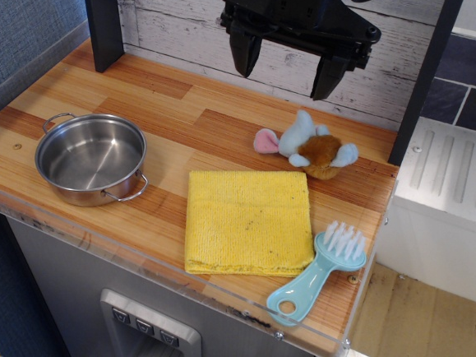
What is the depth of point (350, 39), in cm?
30.4
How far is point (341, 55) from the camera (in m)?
0.315
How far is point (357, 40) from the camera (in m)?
0.304
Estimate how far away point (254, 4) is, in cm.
31.5
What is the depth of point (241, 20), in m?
0.327
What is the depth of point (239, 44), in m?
0.336
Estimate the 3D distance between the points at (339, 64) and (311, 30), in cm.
3.0
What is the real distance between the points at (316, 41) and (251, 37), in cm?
4.3
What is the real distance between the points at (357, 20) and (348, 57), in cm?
2.2
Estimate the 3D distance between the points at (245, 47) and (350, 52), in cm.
6.9
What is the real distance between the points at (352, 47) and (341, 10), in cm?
2.4
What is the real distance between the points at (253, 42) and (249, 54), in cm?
0.9
